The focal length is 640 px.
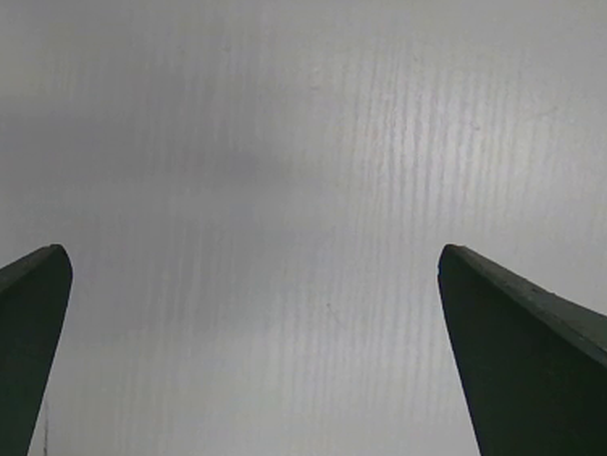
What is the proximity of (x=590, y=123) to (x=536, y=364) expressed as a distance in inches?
6.39

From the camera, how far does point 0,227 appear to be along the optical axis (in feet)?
0.735

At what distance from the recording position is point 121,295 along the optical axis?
234 mm

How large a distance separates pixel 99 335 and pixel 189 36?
0.118 m

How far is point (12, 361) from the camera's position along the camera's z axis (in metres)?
0.113

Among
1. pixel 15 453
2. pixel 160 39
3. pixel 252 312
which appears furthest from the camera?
pixel 252 312

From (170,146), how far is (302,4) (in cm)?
6.9

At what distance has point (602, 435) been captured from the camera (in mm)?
83

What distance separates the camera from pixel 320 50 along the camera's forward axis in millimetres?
221

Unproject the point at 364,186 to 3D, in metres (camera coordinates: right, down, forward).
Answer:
(0.021, -0.015, 0.233)

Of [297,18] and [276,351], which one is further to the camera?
[276,351]

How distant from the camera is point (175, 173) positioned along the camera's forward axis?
22.6 cm

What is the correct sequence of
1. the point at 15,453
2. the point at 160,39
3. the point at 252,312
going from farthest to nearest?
the point at 252,312 → the point at 160,39 → the point at 15,453

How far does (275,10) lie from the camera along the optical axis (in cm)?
21.7

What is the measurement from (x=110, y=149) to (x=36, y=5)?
0.186 feet

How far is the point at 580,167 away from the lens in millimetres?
240

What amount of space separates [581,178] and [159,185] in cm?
15.8

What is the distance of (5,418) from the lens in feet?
0.361

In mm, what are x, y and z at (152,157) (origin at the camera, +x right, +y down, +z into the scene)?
(-56, -25, 224)

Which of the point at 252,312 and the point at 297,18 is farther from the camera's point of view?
the point at 252,312

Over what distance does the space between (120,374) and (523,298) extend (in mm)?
177

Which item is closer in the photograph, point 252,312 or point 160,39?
point 160,39

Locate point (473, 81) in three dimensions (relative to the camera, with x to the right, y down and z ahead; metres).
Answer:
(0.060, -0.053, 0.229)
